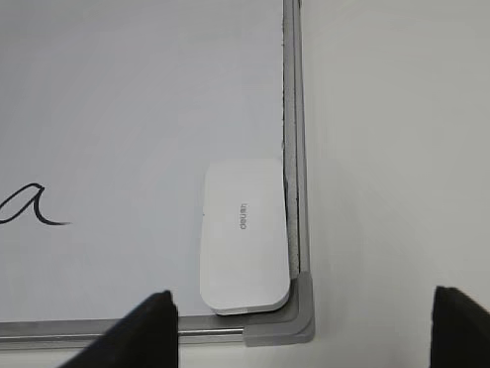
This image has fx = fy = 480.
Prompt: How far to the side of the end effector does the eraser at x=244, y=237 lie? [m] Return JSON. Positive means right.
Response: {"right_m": -0.034}

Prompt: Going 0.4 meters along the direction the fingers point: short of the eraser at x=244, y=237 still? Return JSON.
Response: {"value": false}

